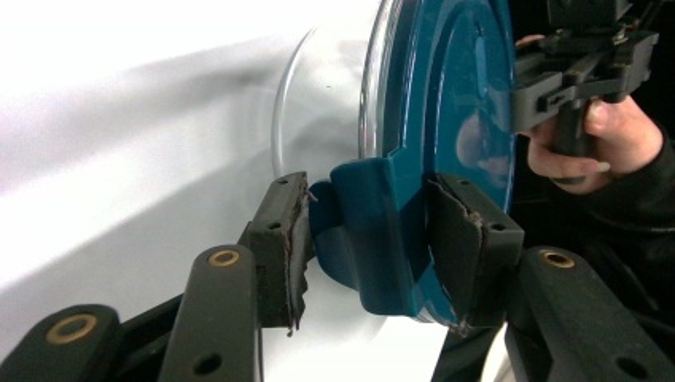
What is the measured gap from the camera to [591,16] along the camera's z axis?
9.05 inches

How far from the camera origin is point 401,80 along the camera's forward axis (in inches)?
3.73

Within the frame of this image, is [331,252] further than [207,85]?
No

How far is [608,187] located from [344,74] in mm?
246

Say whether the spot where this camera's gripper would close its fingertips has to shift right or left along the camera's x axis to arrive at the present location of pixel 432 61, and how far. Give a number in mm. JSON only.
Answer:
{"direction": "right", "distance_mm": 19}

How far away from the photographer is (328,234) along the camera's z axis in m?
0.109

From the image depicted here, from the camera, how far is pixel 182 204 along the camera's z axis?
14.1cm

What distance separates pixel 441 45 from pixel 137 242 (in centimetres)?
12.6

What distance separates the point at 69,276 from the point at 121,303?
0.059 ft

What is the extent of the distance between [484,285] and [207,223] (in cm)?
11.2

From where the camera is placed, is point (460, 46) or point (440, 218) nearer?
point (440, 218)

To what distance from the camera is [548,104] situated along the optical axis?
0.188m

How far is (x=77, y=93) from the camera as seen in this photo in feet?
0.429

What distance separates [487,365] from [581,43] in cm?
25.3

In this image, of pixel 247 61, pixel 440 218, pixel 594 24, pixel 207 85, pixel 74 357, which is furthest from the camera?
pixel 594 24

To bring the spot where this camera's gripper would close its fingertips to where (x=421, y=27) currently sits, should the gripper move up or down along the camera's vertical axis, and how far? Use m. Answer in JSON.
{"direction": "up", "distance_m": 0.054}

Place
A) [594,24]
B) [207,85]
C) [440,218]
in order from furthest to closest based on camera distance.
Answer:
[594,24]
[207,85]
[440,218]

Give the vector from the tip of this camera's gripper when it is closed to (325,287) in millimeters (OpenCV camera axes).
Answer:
(-16, 39, 55)

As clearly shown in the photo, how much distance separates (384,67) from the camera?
9.8 centimetres

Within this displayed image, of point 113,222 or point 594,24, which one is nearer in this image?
point 113,222

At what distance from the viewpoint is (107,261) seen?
117 millimetres

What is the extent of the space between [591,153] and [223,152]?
26.5cm

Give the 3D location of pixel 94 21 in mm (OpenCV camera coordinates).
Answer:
(-103, -72, 146)

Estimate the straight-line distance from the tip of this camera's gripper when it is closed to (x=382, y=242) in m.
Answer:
0.020

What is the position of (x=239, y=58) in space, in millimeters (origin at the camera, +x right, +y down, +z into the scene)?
(-54, -74, 190)

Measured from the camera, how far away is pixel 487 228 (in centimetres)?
7.0

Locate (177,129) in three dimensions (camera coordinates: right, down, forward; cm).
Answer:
(-7.1, -2.7, 15.2)
